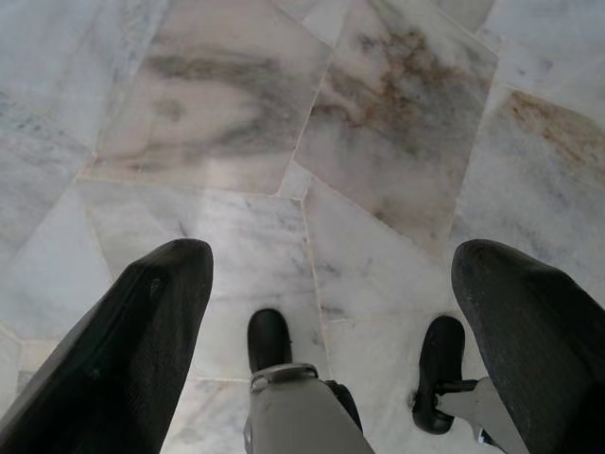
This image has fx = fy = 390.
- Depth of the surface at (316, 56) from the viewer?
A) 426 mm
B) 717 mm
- B)
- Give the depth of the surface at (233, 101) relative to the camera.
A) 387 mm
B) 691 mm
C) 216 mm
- B)
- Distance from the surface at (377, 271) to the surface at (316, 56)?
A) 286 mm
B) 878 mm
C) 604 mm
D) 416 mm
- D)
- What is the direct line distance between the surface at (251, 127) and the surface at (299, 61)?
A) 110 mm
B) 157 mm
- B)
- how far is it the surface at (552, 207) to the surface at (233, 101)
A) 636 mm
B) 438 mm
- A)
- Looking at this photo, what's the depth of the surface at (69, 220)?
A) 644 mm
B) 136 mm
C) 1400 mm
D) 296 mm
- A)
